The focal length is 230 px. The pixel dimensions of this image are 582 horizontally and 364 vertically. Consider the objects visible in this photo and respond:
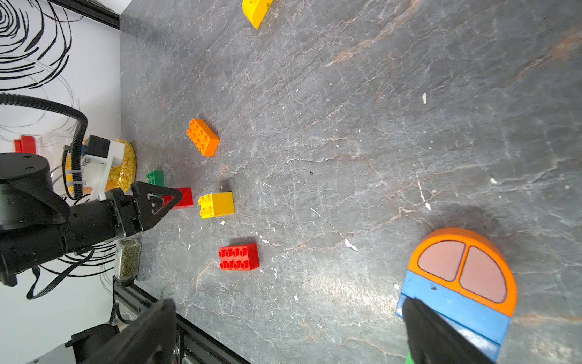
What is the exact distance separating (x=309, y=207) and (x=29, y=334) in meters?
0.797

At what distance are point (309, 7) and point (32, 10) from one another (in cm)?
76.8

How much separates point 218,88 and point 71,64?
0.565 m

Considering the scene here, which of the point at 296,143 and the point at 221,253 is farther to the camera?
the point at 221,253

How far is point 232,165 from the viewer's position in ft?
1.213

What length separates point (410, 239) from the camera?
21.7 centimetres

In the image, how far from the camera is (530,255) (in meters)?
0.170

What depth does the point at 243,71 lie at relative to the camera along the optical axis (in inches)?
13.82

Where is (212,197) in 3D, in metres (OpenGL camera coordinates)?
(-0.117, -0.021, -0.347)

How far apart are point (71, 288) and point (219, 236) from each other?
22.30 inches

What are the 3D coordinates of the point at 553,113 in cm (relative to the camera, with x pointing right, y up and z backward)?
(18.1, 4.4, -16.1)

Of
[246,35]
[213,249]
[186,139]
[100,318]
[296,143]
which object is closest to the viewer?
[296,143]

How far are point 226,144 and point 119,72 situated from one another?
60.3 centimetres

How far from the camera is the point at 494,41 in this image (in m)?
0.179

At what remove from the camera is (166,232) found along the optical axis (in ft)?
1.652

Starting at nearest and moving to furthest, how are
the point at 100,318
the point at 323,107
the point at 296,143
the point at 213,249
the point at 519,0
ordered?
the point at 519,0, the point at 323,107, the point at 296,143, the point at 213,249, the point at 100,318

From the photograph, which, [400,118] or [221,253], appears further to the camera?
[221,253]

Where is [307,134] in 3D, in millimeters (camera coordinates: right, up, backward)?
(19, 53, -283)

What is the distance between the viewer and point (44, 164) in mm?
259

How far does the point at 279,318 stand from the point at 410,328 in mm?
258

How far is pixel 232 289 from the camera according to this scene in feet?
1.222

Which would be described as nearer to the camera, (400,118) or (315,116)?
(400,118)

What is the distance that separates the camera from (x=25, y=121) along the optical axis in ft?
1.879
